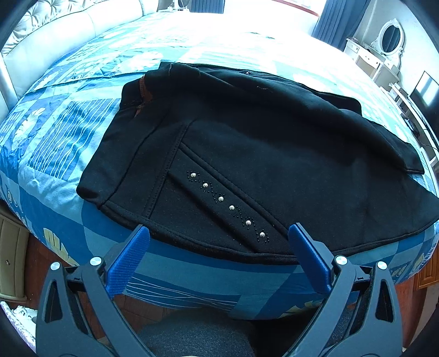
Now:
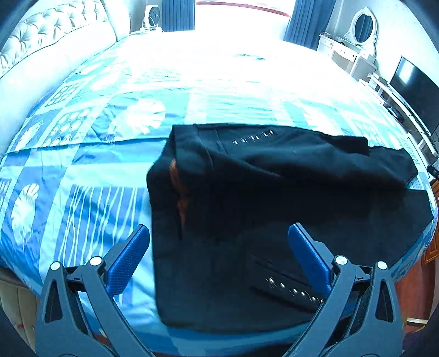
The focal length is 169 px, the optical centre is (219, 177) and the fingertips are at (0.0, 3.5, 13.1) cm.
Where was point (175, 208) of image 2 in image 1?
[135, 107]
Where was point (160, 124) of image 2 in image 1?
[153, 65]
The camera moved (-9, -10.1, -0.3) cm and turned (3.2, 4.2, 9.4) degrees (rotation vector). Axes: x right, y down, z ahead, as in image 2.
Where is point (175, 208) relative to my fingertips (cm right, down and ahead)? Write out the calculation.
Same point in image 1: (135, 107)
Lens distortion: too large to triangulate
Depth by eye ≈ 19.6 cm
Right of the camera = (x − centre x) × depth ÷ focal length = (175 − 219) × 19.6 ÷ 169 = -5.1 cm
Down from the camera = (y − centre y) × depth ÷ focal length = (208 − 177) × 19.6 ÷ 169 = 3.6 cm
From the fingertips = (right, down, depth) − fingertips = (-5.1, 3.6, 19.6) − (0.0, 3.5, 13.1) = (-5.1, 0.1, 6.5) cm
Between the fingers? no
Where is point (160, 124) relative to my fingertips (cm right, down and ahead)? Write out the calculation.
Same point in image 1: (153, 65)
Lens distortion: too large to triangulate
Depth by eye ≈ 29.1 cm
Right of the camera ≈ -11.0 cm
Down from the camera ≈ -9.8 cm
From the fingertips = (right, down, depth) − fingertips = (-11.0, -9.8, 29.1) − (0.0, 3.5, 13.1) = (-11.0, -13.3, 16.0) cm
Between the fingers? no
